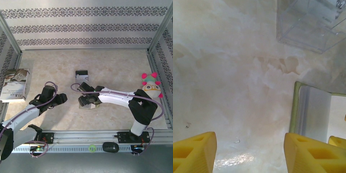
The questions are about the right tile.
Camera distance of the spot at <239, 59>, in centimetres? I'd say 16.2 cm.
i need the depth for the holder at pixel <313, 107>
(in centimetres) Roughly 23.9 cm from the viewpoint.
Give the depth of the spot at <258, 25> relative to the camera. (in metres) 0.180 m.
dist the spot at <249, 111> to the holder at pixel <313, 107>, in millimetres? The distance is about 122 mm.
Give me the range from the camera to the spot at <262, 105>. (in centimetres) I'd say 17.9 cm.
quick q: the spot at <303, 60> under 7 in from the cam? no
